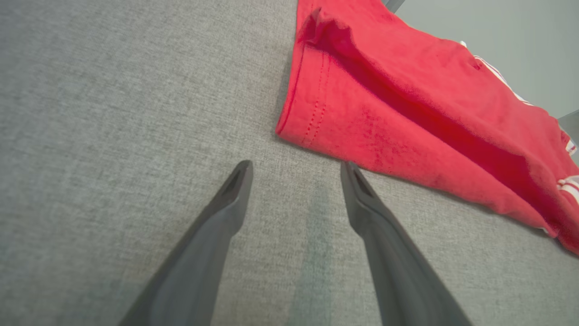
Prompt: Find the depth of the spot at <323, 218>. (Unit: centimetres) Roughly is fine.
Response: 11 centimetres

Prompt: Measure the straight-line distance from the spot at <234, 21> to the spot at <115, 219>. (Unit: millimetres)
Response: 133 millimetres

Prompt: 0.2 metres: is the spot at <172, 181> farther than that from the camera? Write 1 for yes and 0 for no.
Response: 0

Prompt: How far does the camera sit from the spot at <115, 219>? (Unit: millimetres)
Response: 78 millimetres

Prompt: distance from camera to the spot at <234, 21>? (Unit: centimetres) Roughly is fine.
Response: 14 centimetres

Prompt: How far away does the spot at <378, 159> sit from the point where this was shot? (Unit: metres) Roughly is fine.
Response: 0.13 metres

